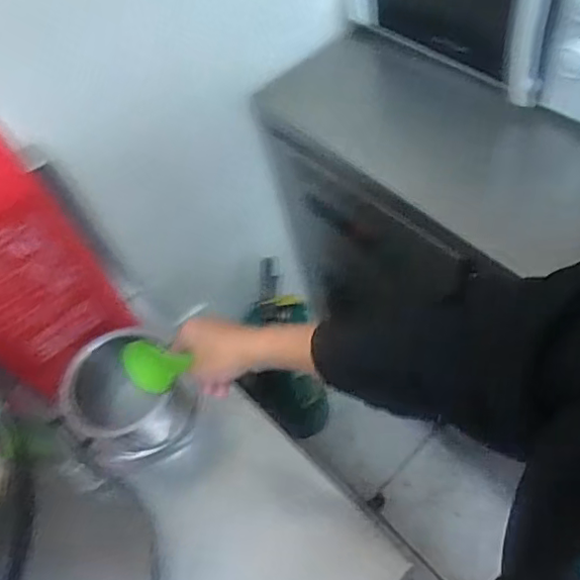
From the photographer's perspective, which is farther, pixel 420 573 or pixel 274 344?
pixel 420 573

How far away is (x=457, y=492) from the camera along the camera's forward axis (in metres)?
1.252

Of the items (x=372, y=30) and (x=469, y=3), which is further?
(x=372, y=30)

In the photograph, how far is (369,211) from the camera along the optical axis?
907 millimetres

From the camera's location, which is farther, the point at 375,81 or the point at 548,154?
the point at 375,81

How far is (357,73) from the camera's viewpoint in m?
0.898

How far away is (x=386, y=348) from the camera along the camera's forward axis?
0.501 m

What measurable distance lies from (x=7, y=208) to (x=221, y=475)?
50.0cm

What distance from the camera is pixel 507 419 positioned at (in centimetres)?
45.4

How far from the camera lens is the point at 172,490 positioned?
0.878 metres

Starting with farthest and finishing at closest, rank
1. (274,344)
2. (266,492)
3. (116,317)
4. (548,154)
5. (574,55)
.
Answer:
(266,492) → (116,317) → (548,154) → (574,55) → (274,344)

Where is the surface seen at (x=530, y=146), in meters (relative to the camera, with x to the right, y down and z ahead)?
(0.322, -0.192, 0.761)

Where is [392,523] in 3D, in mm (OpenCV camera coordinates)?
(219, 488, 1270)

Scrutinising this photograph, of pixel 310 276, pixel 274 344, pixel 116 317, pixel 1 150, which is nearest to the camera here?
pixel 274 344

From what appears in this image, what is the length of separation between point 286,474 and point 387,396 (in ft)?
1.819

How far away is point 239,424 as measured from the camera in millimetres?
872

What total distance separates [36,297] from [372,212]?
472 millimetres

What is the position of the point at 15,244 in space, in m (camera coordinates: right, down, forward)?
(-0.291, -0.051, 0.673)

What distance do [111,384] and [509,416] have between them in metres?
0.502

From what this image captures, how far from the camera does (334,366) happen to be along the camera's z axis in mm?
518

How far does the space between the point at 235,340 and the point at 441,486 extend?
0.876 meters

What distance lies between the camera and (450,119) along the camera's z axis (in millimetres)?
824

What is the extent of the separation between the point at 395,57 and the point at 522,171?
0.275 metres
